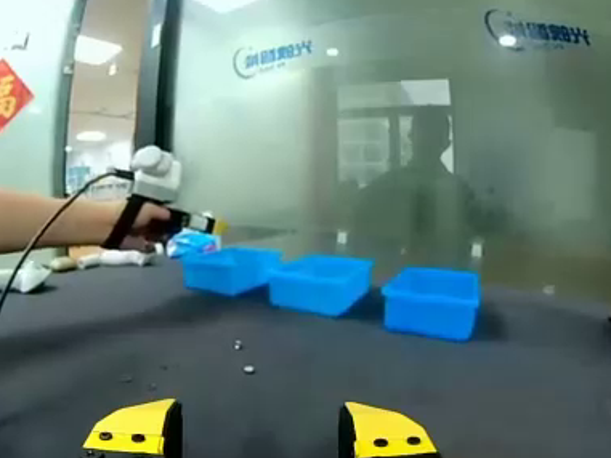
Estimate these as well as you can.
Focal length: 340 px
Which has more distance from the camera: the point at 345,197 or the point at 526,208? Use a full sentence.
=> Of the point at 526,208 and the point at 345,197, the more remote from the camera is the point at 345,197.
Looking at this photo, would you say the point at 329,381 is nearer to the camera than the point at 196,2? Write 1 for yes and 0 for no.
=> 1
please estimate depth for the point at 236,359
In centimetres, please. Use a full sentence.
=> From the look of it, the point at 236,359 is 31 centimetres from the camera.
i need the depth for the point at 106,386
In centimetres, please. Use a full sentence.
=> The z-distance from the camera to the point at 106,386 is 22 centimetres.
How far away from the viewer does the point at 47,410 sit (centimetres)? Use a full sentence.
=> In this image, the depth of the point at 47,410 is roughly 17 centimetres.
